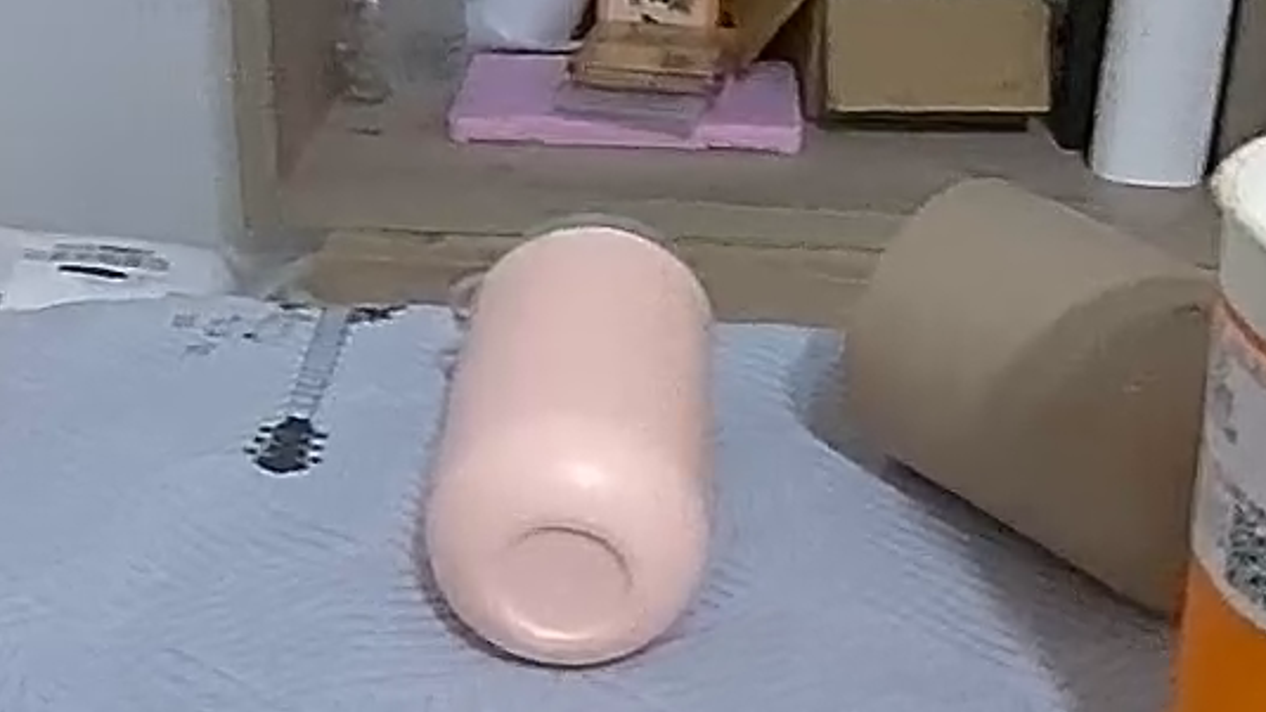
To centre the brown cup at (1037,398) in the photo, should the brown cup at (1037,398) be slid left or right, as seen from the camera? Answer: Left.
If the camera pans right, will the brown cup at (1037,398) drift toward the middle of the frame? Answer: Yes.
